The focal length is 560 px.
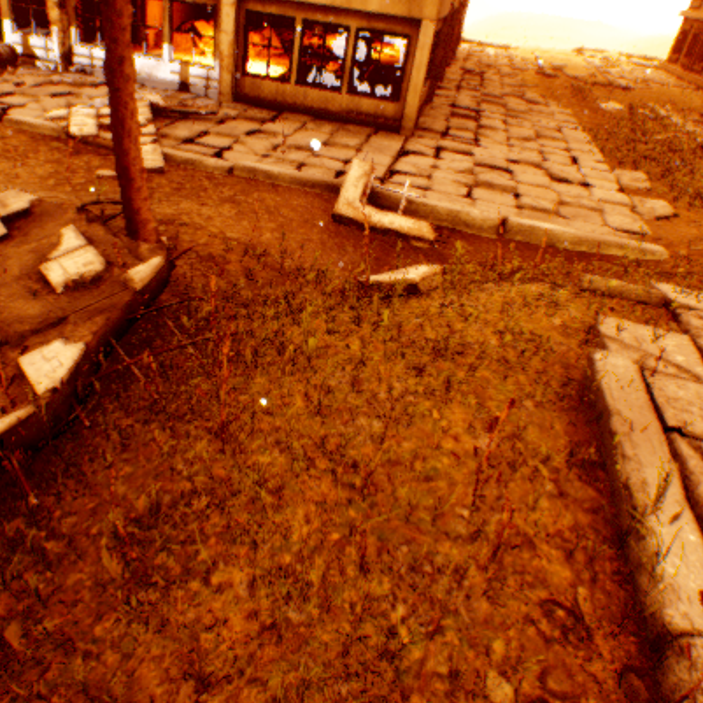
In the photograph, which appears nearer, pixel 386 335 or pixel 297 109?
pixel 386 335

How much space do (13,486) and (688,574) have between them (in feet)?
13.6

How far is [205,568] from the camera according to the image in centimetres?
321

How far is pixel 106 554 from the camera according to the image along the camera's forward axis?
3.05 meters

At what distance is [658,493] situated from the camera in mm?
3491

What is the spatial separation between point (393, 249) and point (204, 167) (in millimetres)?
4121

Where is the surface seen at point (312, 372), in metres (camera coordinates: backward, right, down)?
(-4.64, -0.33, 0.15)

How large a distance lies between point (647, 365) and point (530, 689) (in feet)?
10.7

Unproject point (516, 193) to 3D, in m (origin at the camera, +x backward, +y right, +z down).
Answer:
(-11.37, 3.29, -3.23)

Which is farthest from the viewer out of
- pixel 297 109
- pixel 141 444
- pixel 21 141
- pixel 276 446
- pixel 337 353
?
pixel 297 109

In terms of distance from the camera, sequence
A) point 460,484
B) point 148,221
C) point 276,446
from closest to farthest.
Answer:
point 460,484
point 276,446
point 148,221

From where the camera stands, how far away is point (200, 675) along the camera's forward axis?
8.65ft

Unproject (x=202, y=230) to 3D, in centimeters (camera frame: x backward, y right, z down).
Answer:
(-736, -204, -166)

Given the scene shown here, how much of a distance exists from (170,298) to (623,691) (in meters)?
4.83

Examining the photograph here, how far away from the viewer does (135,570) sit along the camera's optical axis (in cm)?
333

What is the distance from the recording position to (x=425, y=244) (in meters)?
8.95

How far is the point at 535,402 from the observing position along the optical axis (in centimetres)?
478

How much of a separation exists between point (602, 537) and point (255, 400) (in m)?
2.42

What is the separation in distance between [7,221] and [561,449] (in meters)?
5.89

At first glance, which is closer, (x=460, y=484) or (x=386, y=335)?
(x=460, y=484)

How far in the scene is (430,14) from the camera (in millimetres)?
12463

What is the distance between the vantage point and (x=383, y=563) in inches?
132

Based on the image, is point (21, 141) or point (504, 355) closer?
point (504, 355)
